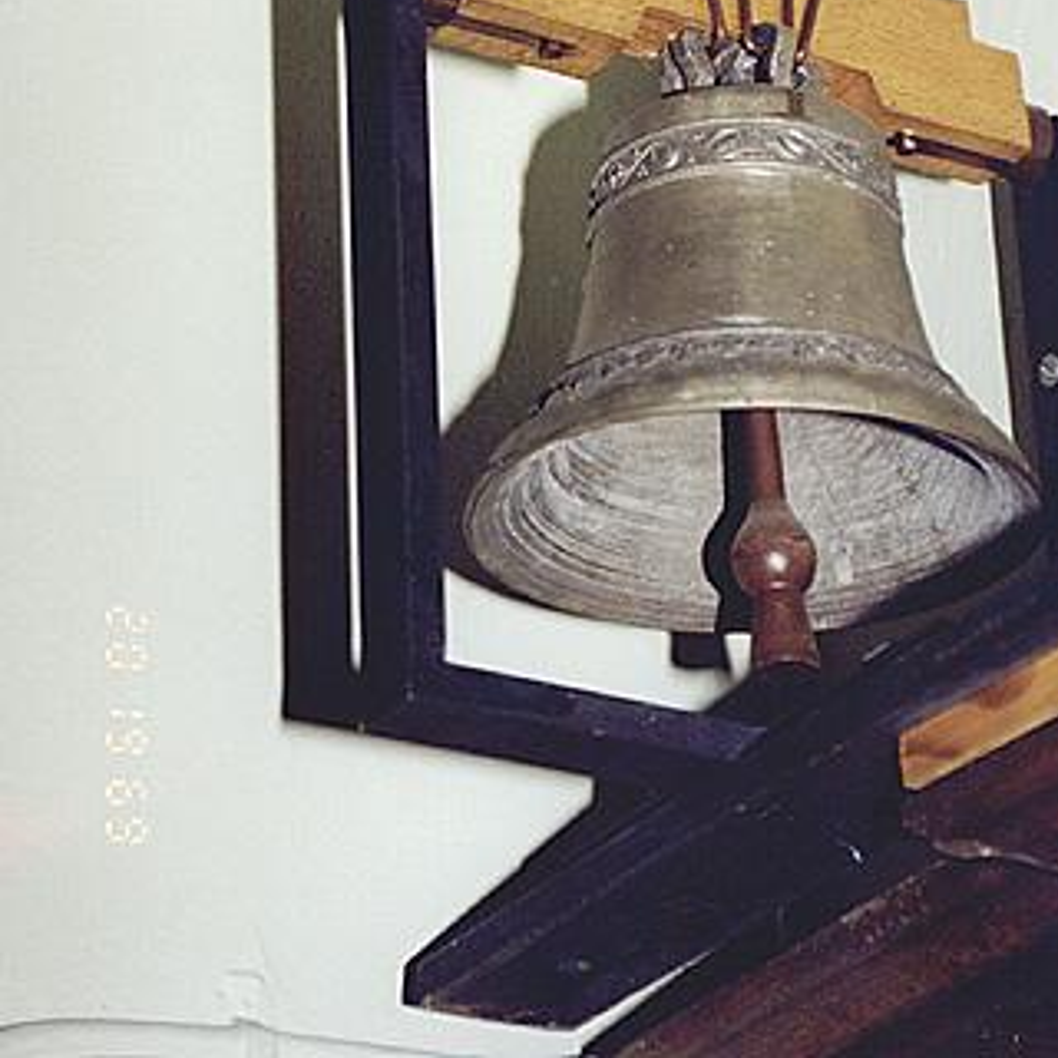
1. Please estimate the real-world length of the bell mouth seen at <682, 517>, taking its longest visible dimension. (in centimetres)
Approximately 30.2 cm.
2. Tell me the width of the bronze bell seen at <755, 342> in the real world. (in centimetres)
27.8 cm, roughly.
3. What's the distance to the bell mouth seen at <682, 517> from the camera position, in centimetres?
The camera is 251.5 cm from the bell mouth seen at <682, 517>.
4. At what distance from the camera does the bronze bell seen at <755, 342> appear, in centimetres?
Looks like 231.6 cm.
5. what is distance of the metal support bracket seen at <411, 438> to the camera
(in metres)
The depth is 2.363 m.
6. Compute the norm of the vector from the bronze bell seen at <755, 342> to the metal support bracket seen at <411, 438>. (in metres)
About 0.184 m apart.
